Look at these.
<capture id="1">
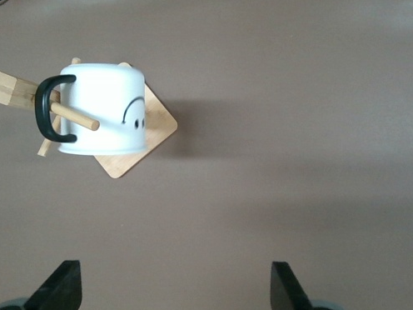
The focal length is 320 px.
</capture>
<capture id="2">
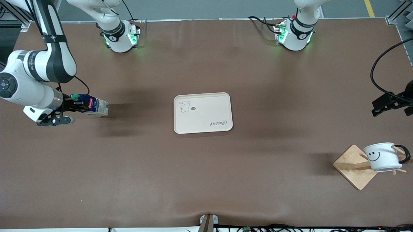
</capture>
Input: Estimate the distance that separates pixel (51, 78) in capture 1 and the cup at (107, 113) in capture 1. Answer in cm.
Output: 5.9 cm
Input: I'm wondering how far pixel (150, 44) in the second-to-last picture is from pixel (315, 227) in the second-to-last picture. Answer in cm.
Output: 45.3 cm
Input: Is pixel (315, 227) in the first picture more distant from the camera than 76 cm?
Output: No
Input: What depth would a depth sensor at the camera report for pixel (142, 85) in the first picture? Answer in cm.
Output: 34.2 cm
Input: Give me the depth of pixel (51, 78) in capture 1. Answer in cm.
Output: 29.4 cm
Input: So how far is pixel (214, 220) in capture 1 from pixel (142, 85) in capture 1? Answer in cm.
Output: 33.3 cm
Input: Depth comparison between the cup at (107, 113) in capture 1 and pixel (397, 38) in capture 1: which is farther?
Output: Pixel (397, 38) in capture 1
